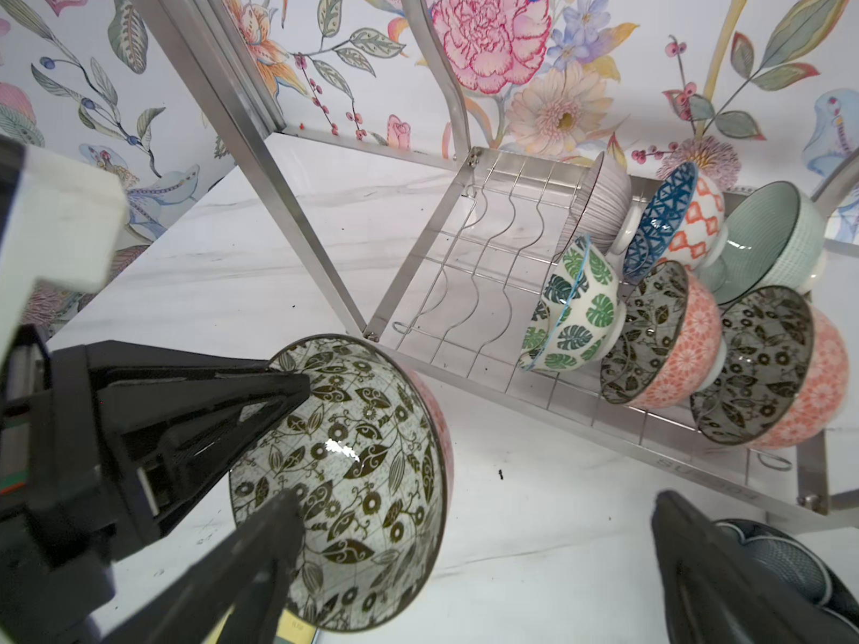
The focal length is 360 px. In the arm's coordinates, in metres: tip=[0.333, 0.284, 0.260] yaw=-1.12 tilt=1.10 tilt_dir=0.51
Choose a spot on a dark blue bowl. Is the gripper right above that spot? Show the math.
Dark blue bowl: pixel (786, 557)
Going straight down, the gripper lands at: (498, 558)
Gap right in the image ≈ 0.190 m
Gap up in the image ≈ -0.002 m
Image right, in the arm's axes = (cos(yaw), sin(yaw)) = (cos(-1.12), sin(-1.12)) = (0.436, -0.900)
Image up, in the arm's axes = (-sin(yaw), cos(yaw)) = (0.900, 0.436)
Move = gap right * image right + gap up * image up = 0.190 * (0.436, -0.900) + (-0.002) * (0.900, 0.436) = (0.081, -0.172) m
Target = tip + move = (0.333, 0.284) + (0.081, -0.172) = (0.414, 0.112) m
Distance to move = sqrt(0.081^2 + (-0.172)^2) = 0.190 m
Lined up (within 0.02 m)? 0.190 >= 0.02, so no
